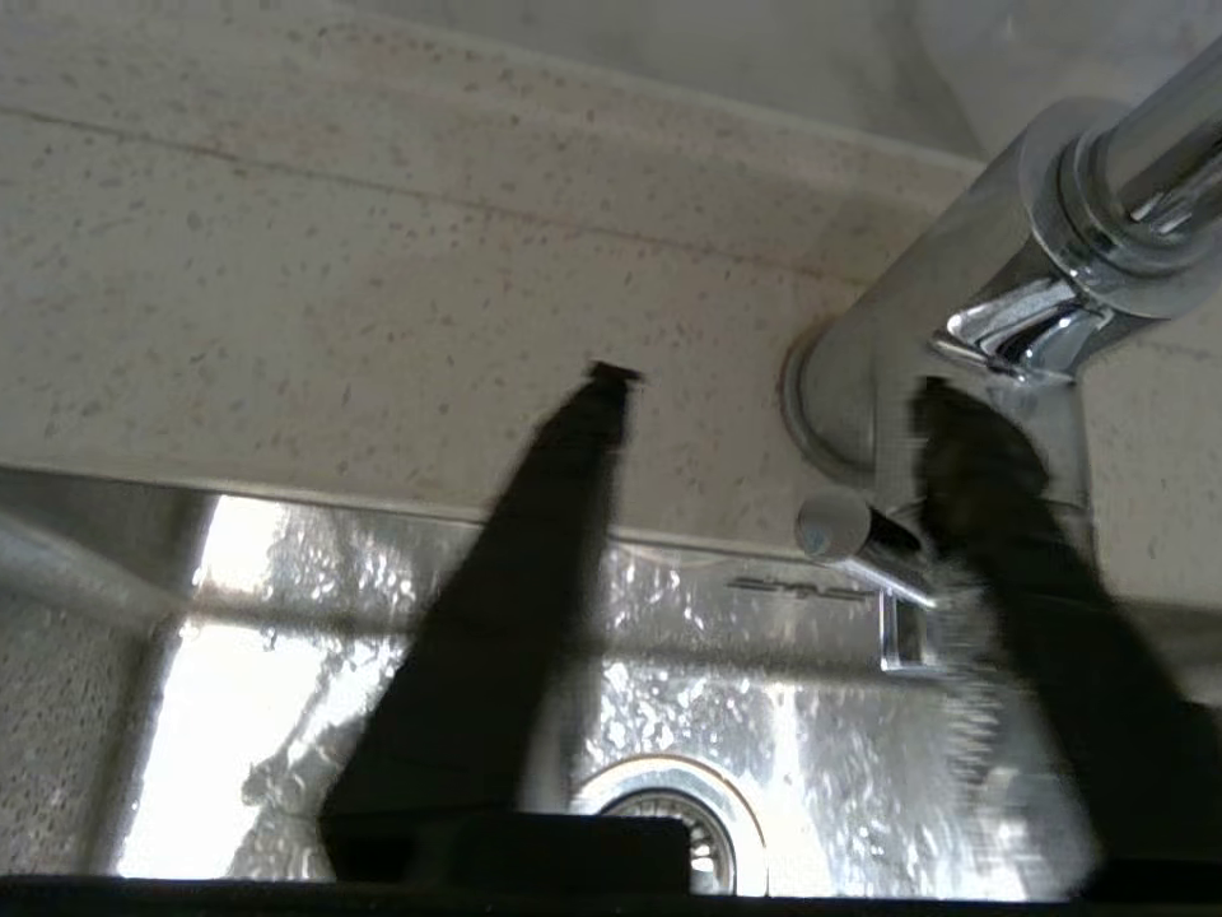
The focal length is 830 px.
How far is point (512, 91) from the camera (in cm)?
19.5
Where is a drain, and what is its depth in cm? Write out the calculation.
Pixel: (657, 785)
Endpoints: (609, 768), (766, 873)
Size in the image = sqrt((766 - 609)**2 + (873 - 768)**2) = 189 px
Physical size ~ 9.6 cm
Distance = focal length * physical size / size in the image = 830 * 9.6 / 189 = 42.2 cm
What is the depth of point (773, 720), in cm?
42.7
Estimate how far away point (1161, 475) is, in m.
0.272
